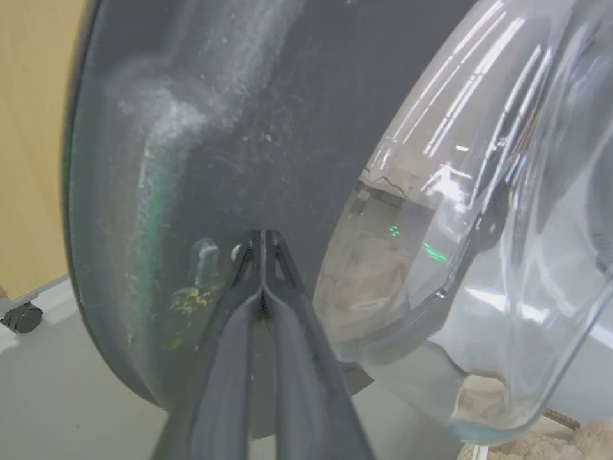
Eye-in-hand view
Q: Would you say point (7, 260) is behind point (606, 354), depth-wise, from the camera's view? Reply YES or NO.
A: YES
Q: Would you say point (59, 319) is behind point (74, 418), depth-wise, from the camera's view? Reply YES or NO.
A: YES
Q: What's the camera depth reading for point (0, 190)?
A: 18.9 inches
Q: In this picture, how far from the camera is point (45, 400)?
A: 20.2 inches
Q: Tell me the distance from the viewpoint to point (84, 410).
A: 20.1 inches
Q: Straight-line distance, point (45, 400) to point (0, 190)?
A: 15.6 inches
